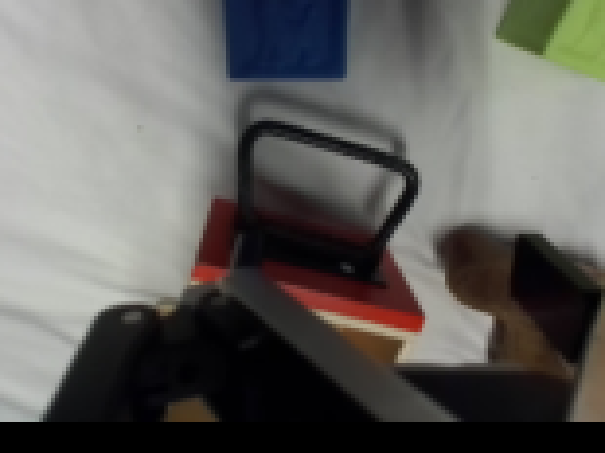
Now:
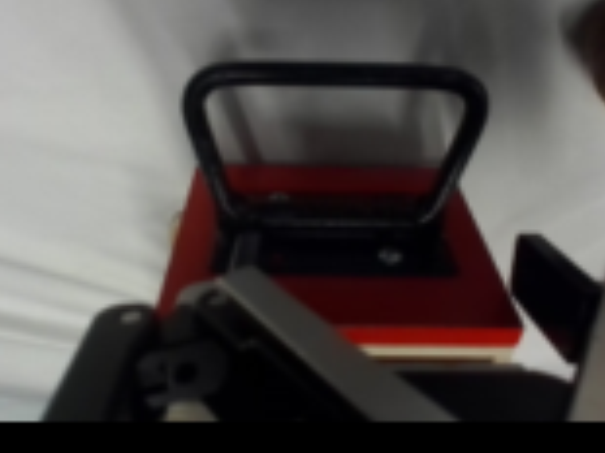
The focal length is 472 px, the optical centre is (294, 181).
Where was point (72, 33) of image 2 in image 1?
[125, 218]
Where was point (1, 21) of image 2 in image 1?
[84, 206]
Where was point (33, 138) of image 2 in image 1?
[76, 274]
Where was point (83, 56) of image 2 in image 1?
[128, 232]
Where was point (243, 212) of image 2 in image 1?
moved
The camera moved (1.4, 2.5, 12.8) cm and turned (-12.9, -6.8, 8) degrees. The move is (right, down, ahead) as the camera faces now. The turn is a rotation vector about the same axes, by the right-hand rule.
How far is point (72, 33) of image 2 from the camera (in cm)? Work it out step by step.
Same point in image 1: (125, 218)
Lens distortion: small
Corrected for the turn = (125, 218) rotated by (12.9, 6.8, -8) degrees = (185, 131)
Parallax in x = 185 − 72 = 113 px
Pixels from centre = 185 − 294 = -109 px
Depth = (focal length × move right − pixels from centre × move ahead) ÷ parallax = (472 × 1.4 − (-109) × 12.8) ÷ 113 = (660.8 − (-1395.2)) ÷ 113 = 2056 ÷ 113 = 18.2 cm
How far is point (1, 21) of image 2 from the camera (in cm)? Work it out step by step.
Same point in image 1: (84, 206)
Lens distortion: small
Corrected for the turn = (84, 206) rotated by (12.9, 6.8, -8) degrees = (145, 125)
Parallax in x = 145 − 1 = 144 px
Pixels from centre = 145 − 294 = -149 px
Depth = (focal length × move right − pixels from centre × move ahead) ÷ parallax = (472 × 1.4 − (-149) × 12.8) ÷ 144 = (660.8 − (-1907.2)) ÷ 144 = 2568 ÷ 144 = 17.8 cm
